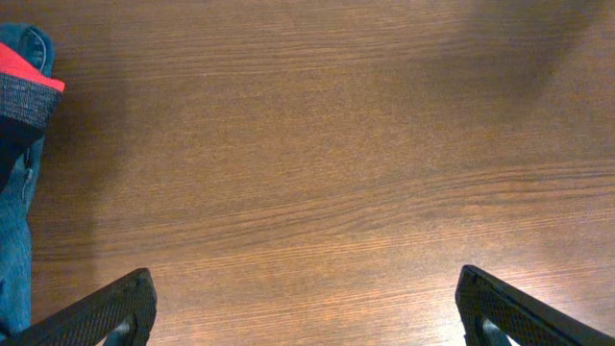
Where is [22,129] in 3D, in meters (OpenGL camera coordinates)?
(-0.218, 0.034, -0.235)

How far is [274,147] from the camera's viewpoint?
0.307 m

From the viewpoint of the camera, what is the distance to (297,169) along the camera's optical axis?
0.303m

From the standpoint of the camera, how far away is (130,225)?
0.936ft

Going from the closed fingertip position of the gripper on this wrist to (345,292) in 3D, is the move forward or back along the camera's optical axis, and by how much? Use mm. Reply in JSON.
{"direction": "forward", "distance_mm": 187}

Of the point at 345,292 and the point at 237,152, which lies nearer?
the point at 345,292

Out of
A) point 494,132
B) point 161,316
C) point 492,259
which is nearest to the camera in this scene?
point 161,316

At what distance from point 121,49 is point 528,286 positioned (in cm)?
46.7

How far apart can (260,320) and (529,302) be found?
24.6cm

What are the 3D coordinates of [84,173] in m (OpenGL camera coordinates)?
(-0.213, 0.000, -0.293)

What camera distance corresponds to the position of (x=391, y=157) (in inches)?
12.23

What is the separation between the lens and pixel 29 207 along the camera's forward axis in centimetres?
28.4

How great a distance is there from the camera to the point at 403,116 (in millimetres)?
320

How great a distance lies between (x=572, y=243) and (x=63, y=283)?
1.560ft

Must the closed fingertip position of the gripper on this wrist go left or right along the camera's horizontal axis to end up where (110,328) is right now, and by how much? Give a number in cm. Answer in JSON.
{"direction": "left", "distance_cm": 4.7}

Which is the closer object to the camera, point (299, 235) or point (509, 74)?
point (299, 235)

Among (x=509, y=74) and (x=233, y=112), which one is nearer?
(x=233, y=112)

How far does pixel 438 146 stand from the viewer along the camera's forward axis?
12.42 inches

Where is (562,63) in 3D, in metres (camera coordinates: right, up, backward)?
(0.282, 0.122, -0.342)

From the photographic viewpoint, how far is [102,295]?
74 millimetres

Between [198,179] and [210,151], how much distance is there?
0.097 feet

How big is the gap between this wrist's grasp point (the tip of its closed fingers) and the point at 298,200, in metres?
0.202

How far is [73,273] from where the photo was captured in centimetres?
27.4

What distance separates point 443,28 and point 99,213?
1.315 ft

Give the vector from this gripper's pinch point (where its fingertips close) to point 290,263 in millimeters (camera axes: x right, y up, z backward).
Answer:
(-15, -49, -190)

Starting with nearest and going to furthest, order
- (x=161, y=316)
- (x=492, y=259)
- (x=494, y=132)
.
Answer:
(x=161, y=316), (x=492, y=259), (x=494, y=132)

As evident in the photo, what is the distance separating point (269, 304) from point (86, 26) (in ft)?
1.113
